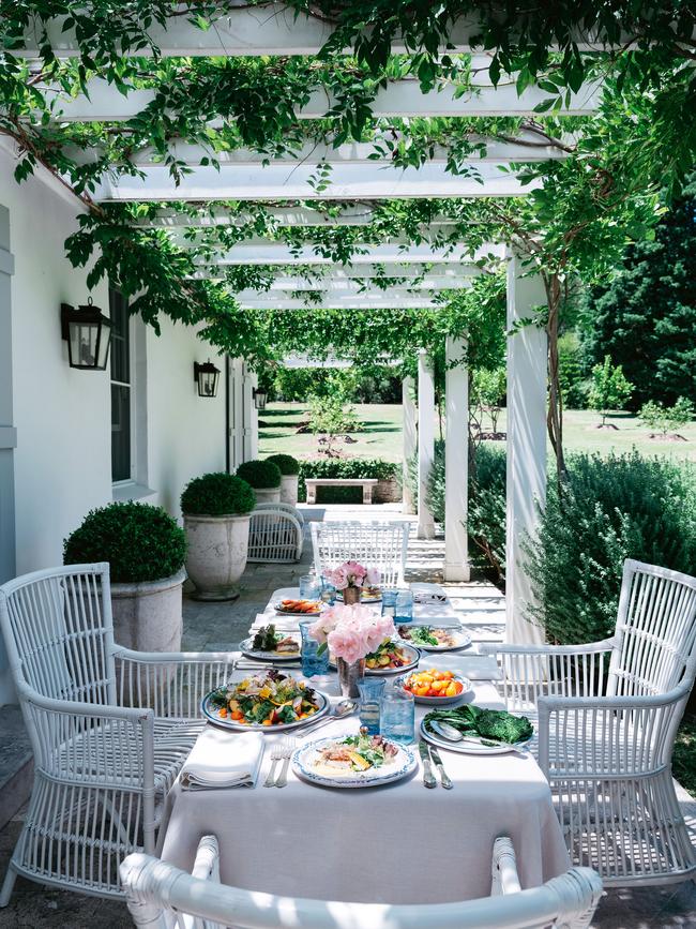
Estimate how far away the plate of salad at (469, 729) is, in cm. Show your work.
Opposite edges: (420, 729), (534, 729)
Real size ~ 28.9 cm
Size in pixels = 534 - 420 = 114 px
Focal length ~ 760 px
Depth = focal length * real size / size in pixels = 760 * 28.9 / 114 = 192.7 cm
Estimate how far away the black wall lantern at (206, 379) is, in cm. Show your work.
Opposite edges: (207, 361), (207, 398)
Real size ~ 39.4 cm
Size in pixels = 398 - 361 = 37 px
Depth = focal length * real size / size in pixels = 760 * 39.4 / 37 = 809.3 cm
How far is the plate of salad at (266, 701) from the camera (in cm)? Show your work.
Opposite edges: (205, 718), (327, 695)
Real size ~ 34.0 cm
Size in pixels = sqrt((327 - 205)**2 + (718 - 695)**2) = 124 px
Depth = focal length * real size / size in pixels = 760 * 34.0 / 124 = 208.4 cm
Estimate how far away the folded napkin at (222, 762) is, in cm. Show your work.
Opposite edges: (185, 761), (261, 760)
Real size ~ 17.5 cm
Size in pixels = sqrt((261 - 185)**2 + (761 - 760)**2) = 76 px
Depth = focal length * real size / size in pixels = 760 * 17.5 / 76 = 175.0 cm
